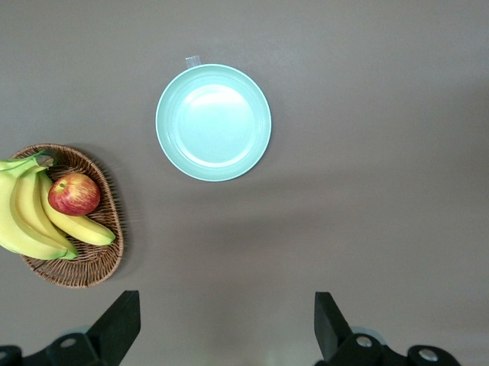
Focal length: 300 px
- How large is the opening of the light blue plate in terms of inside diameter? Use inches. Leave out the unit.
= 7.3
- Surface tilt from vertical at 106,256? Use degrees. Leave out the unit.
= 63
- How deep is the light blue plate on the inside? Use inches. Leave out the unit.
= 0.7
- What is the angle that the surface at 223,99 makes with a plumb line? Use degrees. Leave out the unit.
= 90
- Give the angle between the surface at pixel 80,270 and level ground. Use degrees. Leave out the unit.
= 26
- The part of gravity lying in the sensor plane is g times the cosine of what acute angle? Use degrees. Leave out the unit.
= 78
